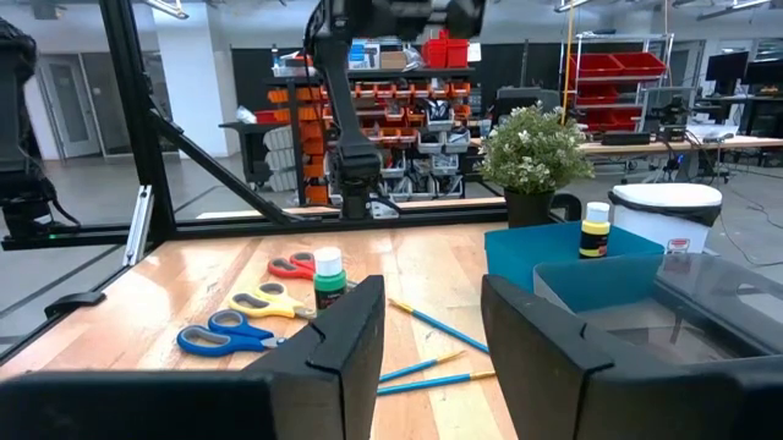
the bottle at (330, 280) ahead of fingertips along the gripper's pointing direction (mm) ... 252
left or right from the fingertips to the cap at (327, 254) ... left
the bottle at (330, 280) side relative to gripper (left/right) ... left
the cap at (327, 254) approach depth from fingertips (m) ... 0.260
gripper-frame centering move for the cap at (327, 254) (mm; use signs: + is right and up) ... -77, -111
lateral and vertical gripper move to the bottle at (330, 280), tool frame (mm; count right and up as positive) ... -73, -135
